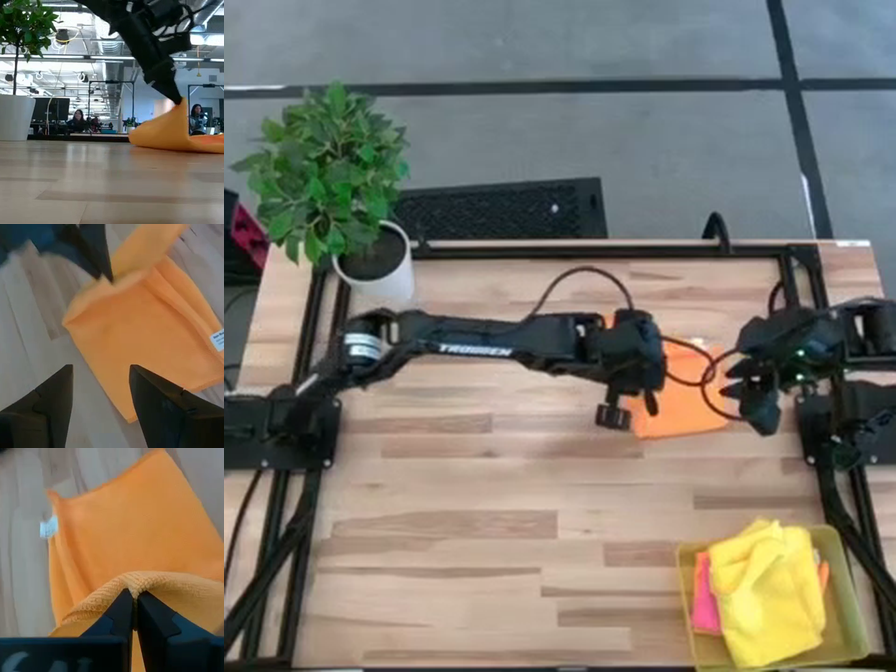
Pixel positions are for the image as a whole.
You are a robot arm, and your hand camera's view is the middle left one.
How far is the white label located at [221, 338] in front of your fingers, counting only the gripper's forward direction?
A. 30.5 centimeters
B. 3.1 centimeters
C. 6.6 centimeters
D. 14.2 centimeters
D. 14.2 centimeters
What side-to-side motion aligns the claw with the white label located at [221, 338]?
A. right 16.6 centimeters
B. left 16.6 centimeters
A. right 16.6 centimeters
